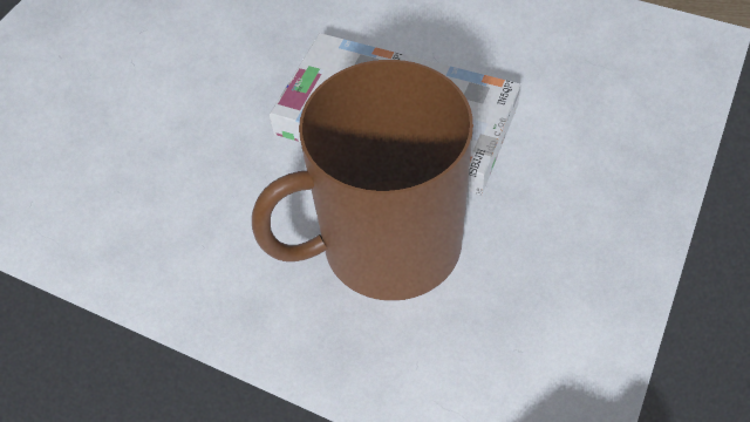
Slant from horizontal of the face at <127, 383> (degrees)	0
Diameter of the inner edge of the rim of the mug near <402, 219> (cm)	8.3
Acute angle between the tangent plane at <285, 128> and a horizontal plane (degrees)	90
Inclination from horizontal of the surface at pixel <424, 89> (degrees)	90
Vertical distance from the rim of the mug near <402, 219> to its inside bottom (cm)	10.5
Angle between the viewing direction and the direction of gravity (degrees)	34
